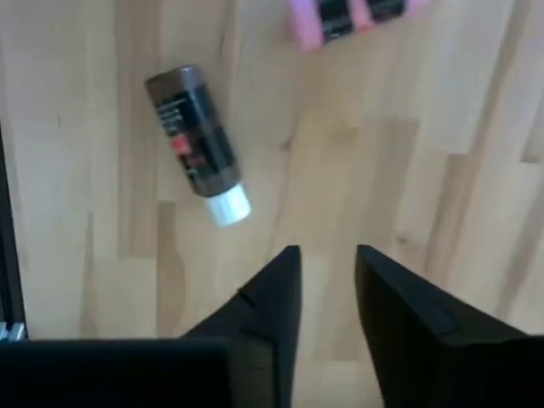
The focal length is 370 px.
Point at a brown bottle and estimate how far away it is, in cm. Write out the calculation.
Location: (178, 90)
Opposite edges: (170, 71), (232, 223)
Size in the image = √((232 − 170)² + (223 − 71)²) = 164 px
Physical size ≈ 9.9 cm
Depth = focal length × physical size ÷ size in the image = 370 × 9.9 ÷ 164 = 22.3 cm
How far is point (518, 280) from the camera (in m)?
0.32
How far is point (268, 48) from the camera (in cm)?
23.3
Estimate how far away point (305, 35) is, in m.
0.21
